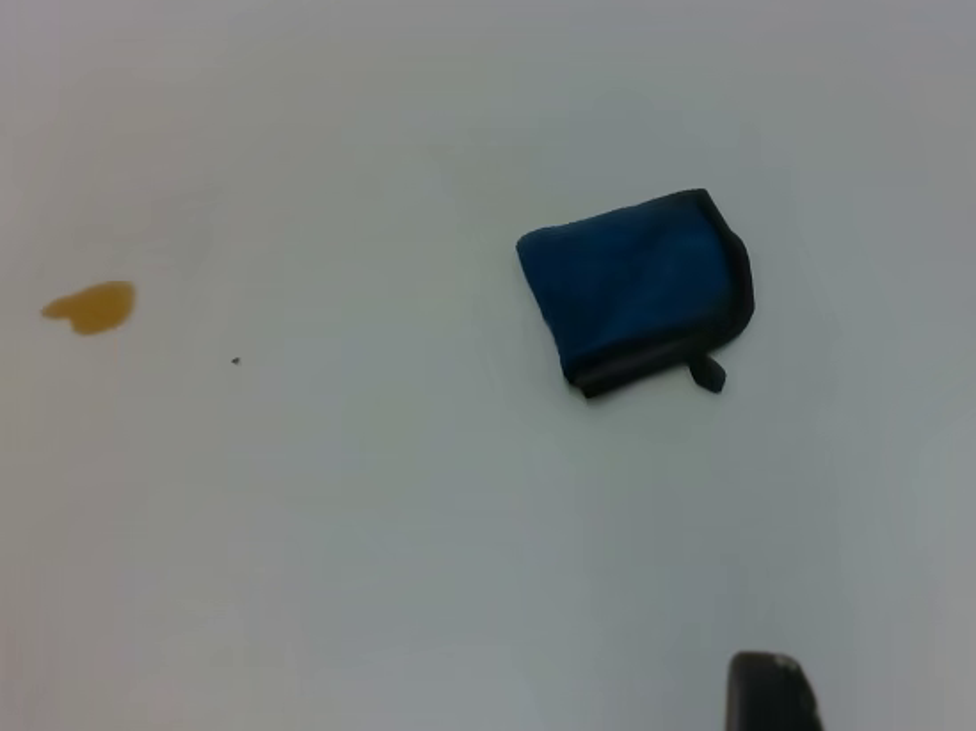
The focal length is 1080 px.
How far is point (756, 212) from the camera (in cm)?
61.9
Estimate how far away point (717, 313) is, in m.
0.565
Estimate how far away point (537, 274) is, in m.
0.582
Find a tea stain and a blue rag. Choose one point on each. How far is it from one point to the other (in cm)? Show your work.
Tea stain: at (91, 308), depth ~ 60.5 cm
Blue rag: at (637, 290), depth ~ 57.1 cm
Offset across the image ~ 30.1 cm
Depth offset = 60.5 - 57.1 = 3.4 cm
Straight-line distance = sqrt(offset across the image**2 + depth offset**2) = sqrt(30.1**2 + 3.4**2) = 30.3 cm
